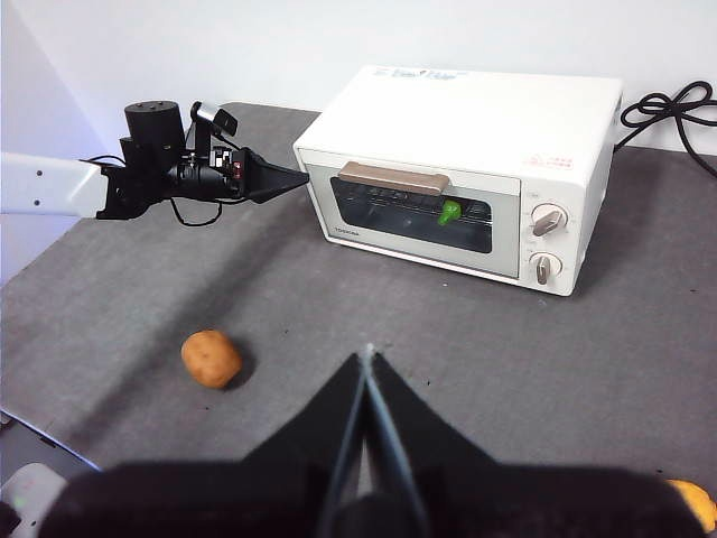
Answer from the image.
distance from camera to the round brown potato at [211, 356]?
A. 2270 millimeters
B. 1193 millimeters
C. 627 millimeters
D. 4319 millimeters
C

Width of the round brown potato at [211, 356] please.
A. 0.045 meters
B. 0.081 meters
B

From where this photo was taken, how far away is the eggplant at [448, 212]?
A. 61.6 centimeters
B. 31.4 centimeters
A

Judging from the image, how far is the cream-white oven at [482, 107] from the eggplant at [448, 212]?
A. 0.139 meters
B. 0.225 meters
A

